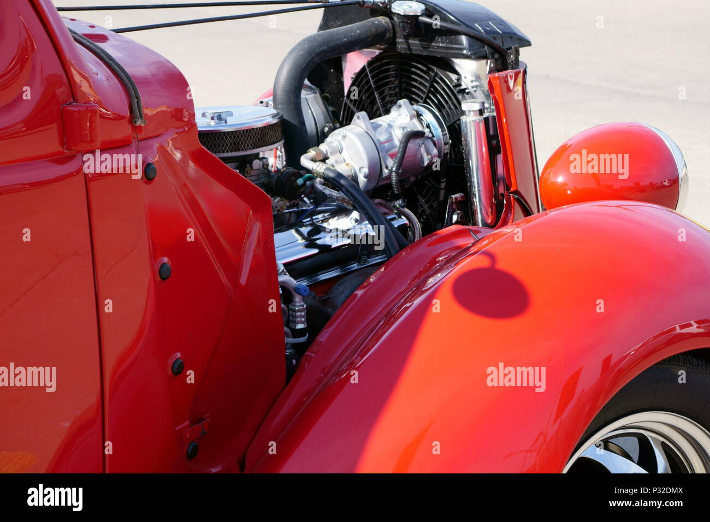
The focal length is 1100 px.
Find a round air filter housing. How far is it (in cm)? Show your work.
Position in the image: (238, 129)
Edge pixels: (197, 129), (280, 130)
Apparent span = sqrt((280 - 197)**2 + (130 - 129)**2) = 83 px
True span ~ 15.4 cm
Depth = focal length * true span / apparent span = 1100 * 15.4 / 83 = 204.1 cm
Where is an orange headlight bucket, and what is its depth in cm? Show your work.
Position in the image: (616, 167)
Edge pixels: (542, 171), (684, 164)
Apparent span = sqrt((684 - 542)**2 + (171 - 164)**2) = 142 px
True span ~ 26.4 cm
Depth = focal length * true span / apparent span = 1100 * 26.4 / 142 = 204.5 cm
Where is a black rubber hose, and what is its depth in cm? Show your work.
Position in the image: (305, 66)
Edge pixels: (286, 162), (380, 16)
Apparent span = sqrt((380 - 286)**2 + (162 - 16)**2) = 174 px
True span ~ 35.6 cm
Depth = focal length * true span / apparent span = 1100 * 35.6 / 174 = 225.1 cm
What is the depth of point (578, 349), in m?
1.572
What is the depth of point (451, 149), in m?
2.302
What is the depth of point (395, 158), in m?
2.199
